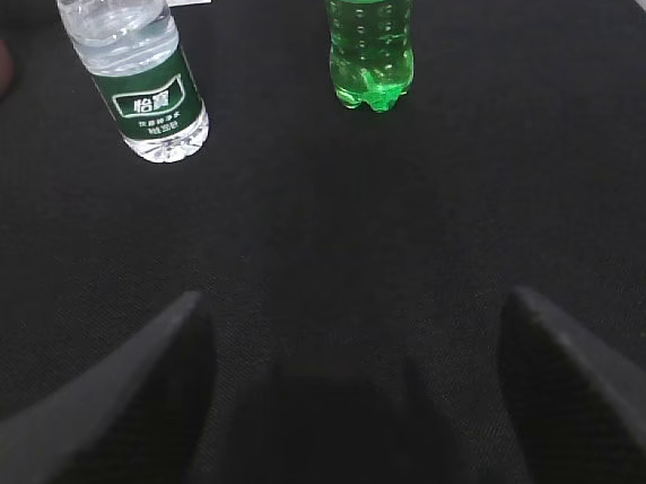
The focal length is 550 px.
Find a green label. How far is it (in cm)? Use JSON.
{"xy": [154, 103], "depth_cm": 23.8}
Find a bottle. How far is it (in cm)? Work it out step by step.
Position in the image: (116, 17)
Edges: (92, 74), (177, 37)
Size in pixels = √((177 − 92)² + (74 − 37)²) = 93 px
Actual size ≈ 3.6 cm
Distance = focal length × actual size / size in pixels = 550 × 3.6 / 93 = 21.3 cm
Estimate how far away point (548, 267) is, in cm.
22.9
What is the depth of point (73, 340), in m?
0.217
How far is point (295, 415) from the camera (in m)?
0.198
